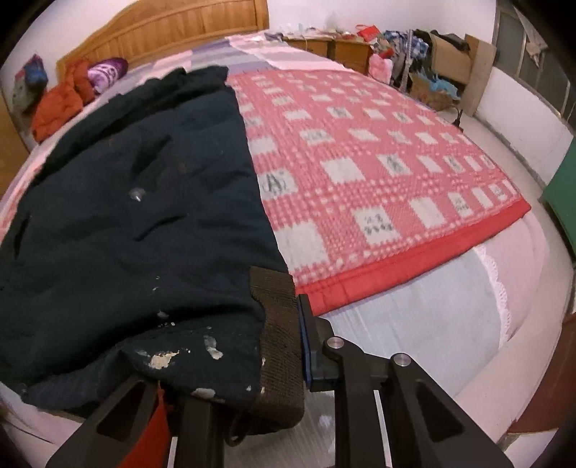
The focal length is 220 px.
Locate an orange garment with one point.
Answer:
(61, 104)

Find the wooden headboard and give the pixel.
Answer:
(172, 25)

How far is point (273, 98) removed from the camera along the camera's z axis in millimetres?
373

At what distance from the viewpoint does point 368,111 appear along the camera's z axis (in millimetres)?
353

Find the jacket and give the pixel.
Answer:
(126, 223)

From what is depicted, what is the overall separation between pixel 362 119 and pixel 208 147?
0.889 feet

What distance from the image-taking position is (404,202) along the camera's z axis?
0.211m

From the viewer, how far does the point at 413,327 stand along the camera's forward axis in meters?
0.143

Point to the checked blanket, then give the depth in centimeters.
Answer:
(378,172), 23.6 centimeters

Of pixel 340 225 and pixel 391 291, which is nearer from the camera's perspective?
pixel 391 291

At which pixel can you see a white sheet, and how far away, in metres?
[413, 324], 0.144 metres

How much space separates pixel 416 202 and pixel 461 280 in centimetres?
10.1

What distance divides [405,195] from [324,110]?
0.227 m

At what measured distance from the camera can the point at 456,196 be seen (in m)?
0.227

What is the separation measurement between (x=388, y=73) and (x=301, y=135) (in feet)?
7.450

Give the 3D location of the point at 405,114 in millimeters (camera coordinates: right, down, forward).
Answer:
(274, -288, 372)

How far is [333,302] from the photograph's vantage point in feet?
0.505

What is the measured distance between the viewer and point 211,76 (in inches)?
12.86

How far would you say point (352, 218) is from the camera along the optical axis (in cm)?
19.6

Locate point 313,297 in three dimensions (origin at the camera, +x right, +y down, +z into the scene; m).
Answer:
(0.022, 0.039, 0.156)

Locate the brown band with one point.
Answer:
(281, 324)

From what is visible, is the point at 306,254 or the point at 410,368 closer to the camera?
the point at 410,368

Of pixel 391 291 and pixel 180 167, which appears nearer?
pixel 391 291
